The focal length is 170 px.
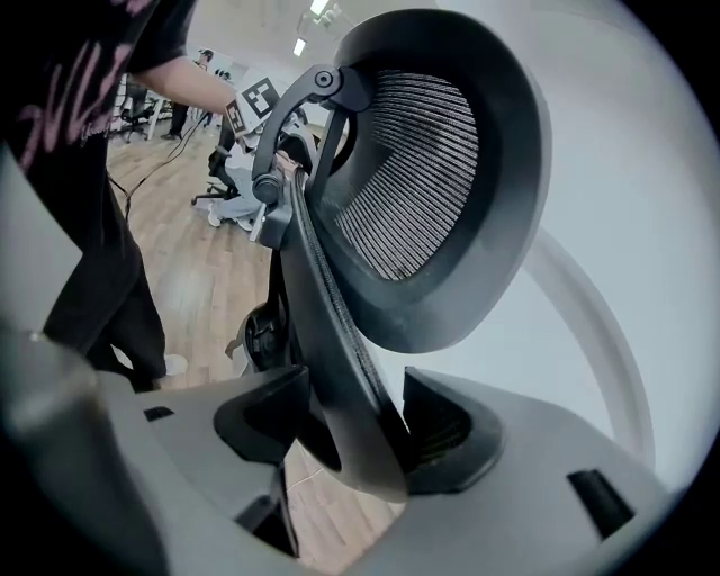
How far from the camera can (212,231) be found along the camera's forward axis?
1.16 meters

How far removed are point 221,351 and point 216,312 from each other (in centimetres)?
26.0

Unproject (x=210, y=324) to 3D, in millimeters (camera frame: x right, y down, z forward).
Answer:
(-884, 226, 797)

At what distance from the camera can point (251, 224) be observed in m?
1.43

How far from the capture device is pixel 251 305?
105.4 cm

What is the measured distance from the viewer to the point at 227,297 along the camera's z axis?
0.97 m

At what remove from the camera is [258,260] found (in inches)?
52.74

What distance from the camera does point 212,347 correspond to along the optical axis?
73.1 cm

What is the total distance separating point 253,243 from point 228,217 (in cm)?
33.4

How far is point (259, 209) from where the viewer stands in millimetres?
1313

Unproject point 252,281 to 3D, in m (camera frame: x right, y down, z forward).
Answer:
(-0.831, -0.035, 1.174)

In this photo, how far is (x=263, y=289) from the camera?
1201 millimetres

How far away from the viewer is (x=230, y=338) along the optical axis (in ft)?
2.70

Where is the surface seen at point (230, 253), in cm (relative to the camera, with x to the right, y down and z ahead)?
(-107.4, -26.8, 118.1)
